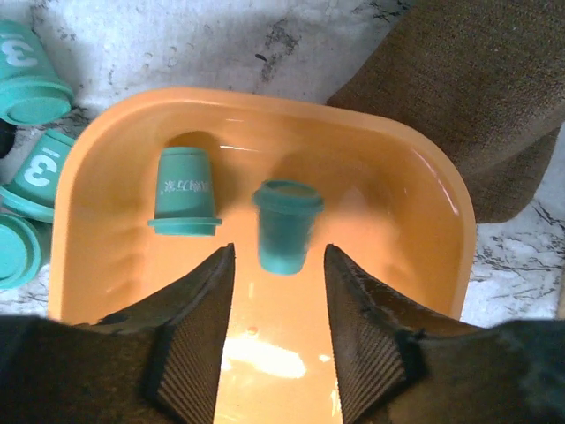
[request] How far does the camera sit from the point at [250, 15]? Report lengths in centimeters.
[reply] Roughly 18.4 cm
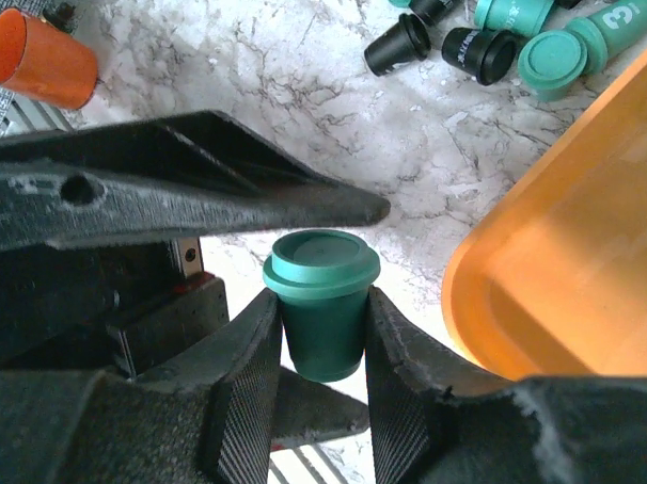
[request] How far does the camera sit from the point at [45, 186]? Report lengths in centimeters.
[reply] Roughly 9.9 cm
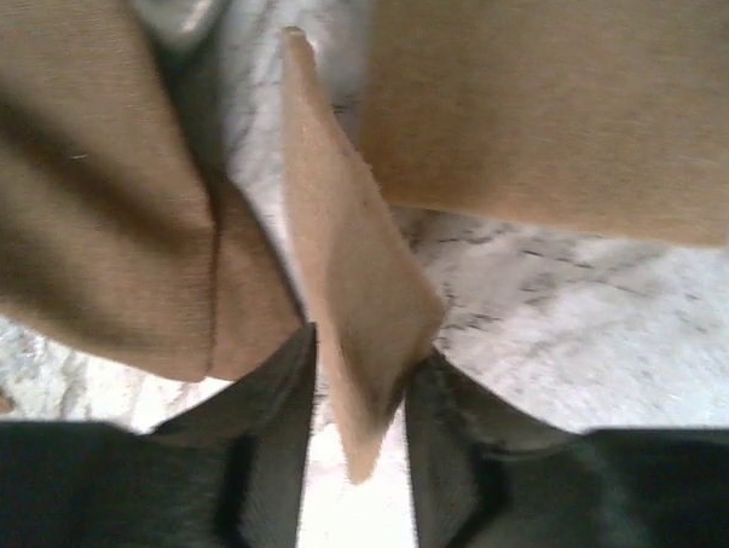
[request] How far does the camera sit from the point at [144, 84]? Report lengths in centimeters.
[reply] Roughly 20.2 cm
